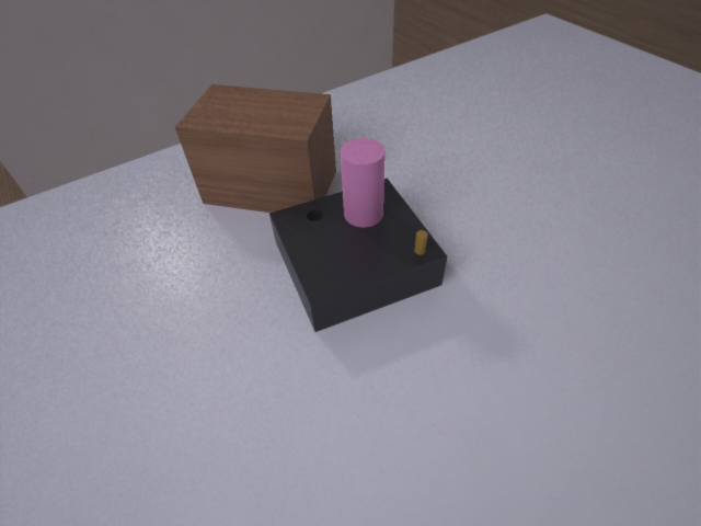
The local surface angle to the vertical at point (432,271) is 0°.
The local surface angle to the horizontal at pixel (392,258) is 0°.
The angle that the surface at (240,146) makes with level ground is 90°.
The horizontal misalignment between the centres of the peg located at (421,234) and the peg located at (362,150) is 5 cm.
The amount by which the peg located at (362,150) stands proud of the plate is 5 cm.
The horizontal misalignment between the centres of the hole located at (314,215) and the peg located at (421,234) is 7 cm.
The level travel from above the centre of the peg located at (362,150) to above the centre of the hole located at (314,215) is 3 cm.
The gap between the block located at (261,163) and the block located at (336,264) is 1 cm.
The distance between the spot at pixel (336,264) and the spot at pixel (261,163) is 9 cm.
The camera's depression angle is 49°.
